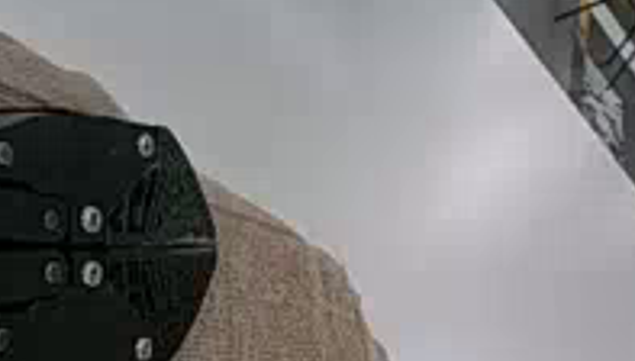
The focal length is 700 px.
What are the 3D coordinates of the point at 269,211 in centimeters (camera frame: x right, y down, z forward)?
(-2.0, 1.4, 31.4)

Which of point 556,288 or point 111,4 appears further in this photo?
point 556,288

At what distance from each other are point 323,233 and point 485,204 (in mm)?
160

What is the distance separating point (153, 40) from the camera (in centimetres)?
32.2

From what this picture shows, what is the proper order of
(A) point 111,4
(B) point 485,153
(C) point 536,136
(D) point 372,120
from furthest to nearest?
(C) point 536,136, (B) point 485,153, (D) point 372,120, (A) point 111,4

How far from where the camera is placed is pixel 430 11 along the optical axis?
1.781 feet

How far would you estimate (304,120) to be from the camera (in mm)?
366

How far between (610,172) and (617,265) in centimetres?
14.2

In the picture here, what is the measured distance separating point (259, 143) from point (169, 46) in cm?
5.6

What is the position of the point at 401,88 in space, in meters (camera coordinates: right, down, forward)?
(0.055, -0.058, 0.451)

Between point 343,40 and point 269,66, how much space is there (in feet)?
0.263

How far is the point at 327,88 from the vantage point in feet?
1.295

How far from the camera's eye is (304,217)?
328mm

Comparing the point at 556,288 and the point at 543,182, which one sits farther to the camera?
the point at 543,182

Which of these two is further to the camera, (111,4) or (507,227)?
(507,227)

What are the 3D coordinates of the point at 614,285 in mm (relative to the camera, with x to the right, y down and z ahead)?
(240, 84, 533)

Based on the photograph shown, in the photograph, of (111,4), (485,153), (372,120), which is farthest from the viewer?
(485,153)

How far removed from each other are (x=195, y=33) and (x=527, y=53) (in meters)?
0.406

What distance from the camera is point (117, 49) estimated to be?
30.6cm

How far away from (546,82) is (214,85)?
0.423 metres

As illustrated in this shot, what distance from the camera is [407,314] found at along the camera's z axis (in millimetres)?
341

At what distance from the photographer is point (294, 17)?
409mm

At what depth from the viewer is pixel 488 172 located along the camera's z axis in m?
0.476
